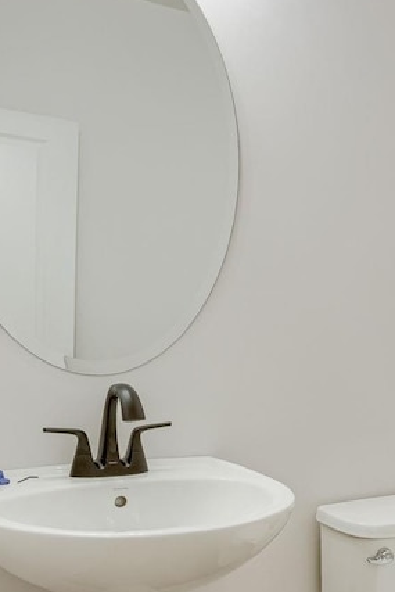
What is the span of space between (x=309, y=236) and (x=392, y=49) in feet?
1.85

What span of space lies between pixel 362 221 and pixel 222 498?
0.82 metres

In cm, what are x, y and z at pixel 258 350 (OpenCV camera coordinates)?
(14, 13, 168)

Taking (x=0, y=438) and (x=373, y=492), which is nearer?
(x=0, y=438)

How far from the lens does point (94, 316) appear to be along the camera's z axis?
1.51 metres

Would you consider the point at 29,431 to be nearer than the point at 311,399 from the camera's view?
Yes

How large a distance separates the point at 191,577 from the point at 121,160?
876 mm

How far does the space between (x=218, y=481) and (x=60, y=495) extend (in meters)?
0.30

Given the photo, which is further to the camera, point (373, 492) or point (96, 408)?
point (373, 492)

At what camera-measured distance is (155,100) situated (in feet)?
5.28

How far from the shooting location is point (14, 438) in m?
1.43

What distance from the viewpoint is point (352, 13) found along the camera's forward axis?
6.10ft

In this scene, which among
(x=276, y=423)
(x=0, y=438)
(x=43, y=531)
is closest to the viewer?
(x=43, y=531)

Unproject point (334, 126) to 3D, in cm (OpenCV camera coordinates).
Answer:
(34, -41, 181)

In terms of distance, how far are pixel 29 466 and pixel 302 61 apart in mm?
1119

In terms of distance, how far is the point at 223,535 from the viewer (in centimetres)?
105

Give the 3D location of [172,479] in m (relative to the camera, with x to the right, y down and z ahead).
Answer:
(-0.05, 0.36, 1.42)

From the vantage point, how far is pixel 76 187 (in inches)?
60.3

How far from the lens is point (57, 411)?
1.46m

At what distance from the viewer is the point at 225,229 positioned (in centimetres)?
165

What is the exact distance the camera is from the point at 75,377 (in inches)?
58.4

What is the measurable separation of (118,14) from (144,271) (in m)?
0.52

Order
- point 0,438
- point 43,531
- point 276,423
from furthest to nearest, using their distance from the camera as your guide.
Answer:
1. point 276,423
2. point 0,438
3. point 43,531
